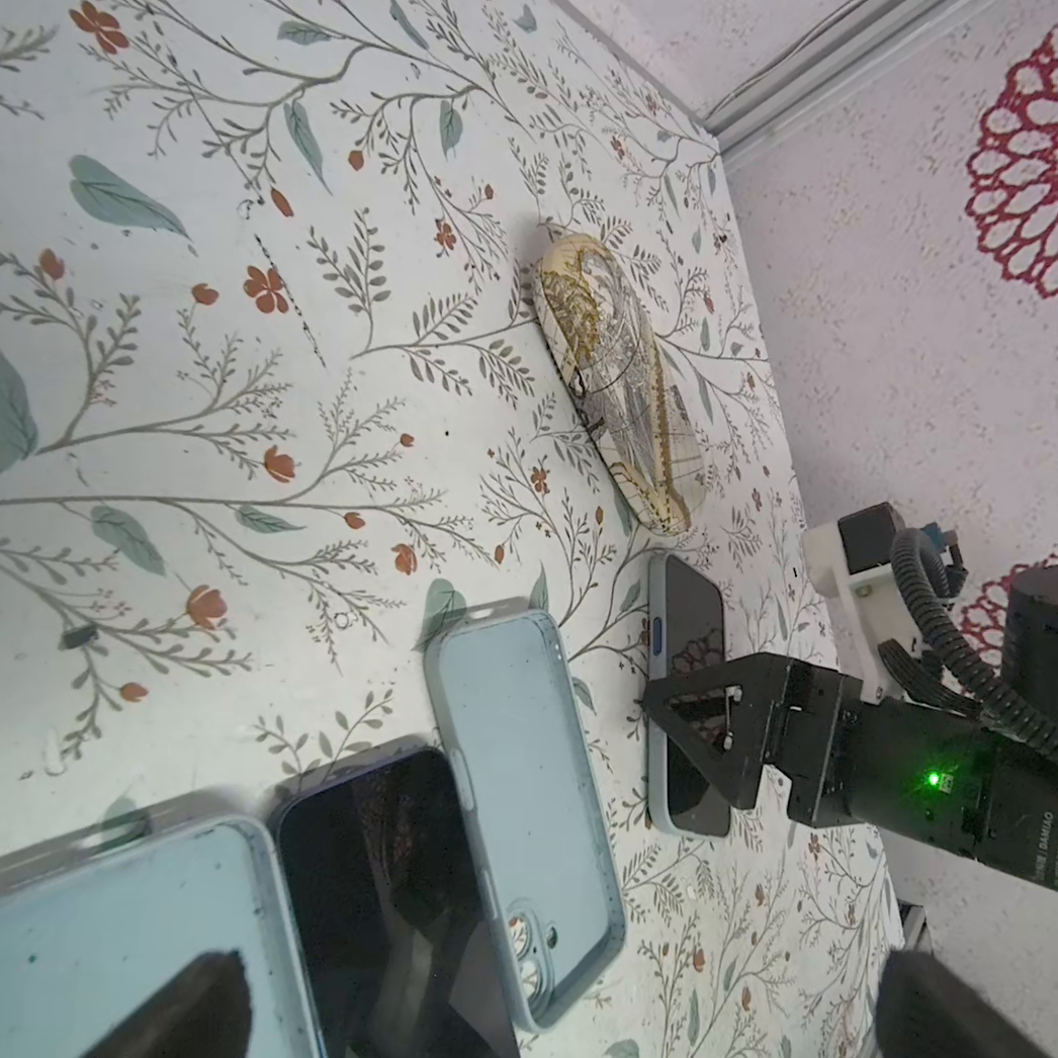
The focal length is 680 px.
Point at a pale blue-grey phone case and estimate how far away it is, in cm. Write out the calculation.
Pixel: (496, 664)
Opposite edges: (483, 618), (578, 996)
Size in the image = √((578 − 483)² + (996 − 618)²) = 390 px
Real size ≈ 15.1 cm
Distance = focal length × real size / size in the image = 680 × 15.1 / 390 = 26.3 cm
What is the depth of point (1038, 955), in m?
0.606
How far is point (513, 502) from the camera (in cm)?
30.7
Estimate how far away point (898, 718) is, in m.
0.282
